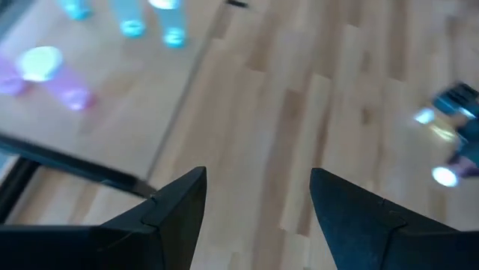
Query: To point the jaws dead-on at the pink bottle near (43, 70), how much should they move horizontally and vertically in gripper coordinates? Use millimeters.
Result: Shift 155 millimeters left and 41 millimeters up.
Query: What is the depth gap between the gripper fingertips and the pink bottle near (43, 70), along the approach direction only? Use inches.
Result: About 3.4 inches.
